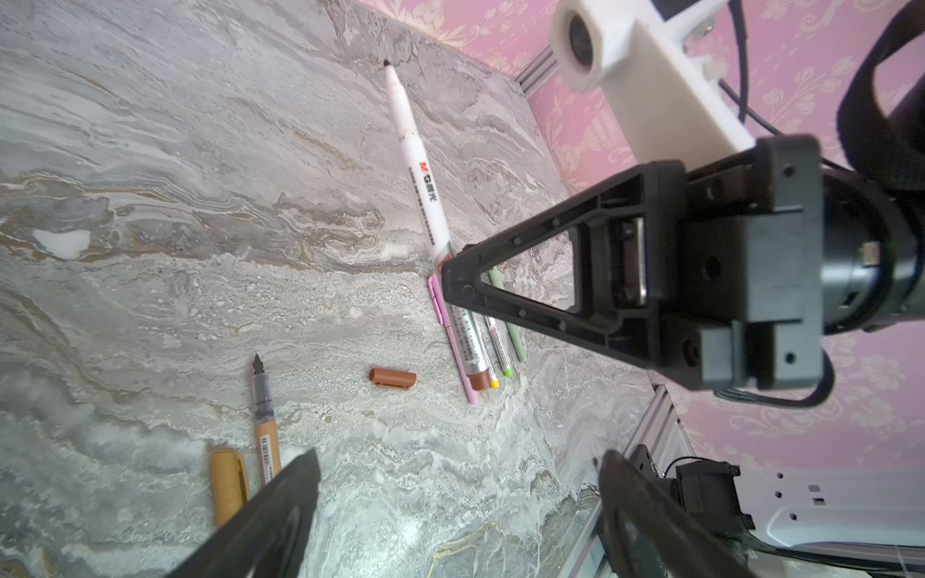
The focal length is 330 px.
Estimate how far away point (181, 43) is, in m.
0.273
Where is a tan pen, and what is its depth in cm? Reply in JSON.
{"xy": [265, 422], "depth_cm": 21.3}
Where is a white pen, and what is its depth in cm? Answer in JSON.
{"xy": [419, 165], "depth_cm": 13.4}
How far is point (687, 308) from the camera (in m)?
0.107
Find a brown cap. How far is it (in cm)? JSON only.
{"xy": [387, 378], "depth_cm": 28.1}
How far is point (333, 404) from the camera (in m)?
0.255
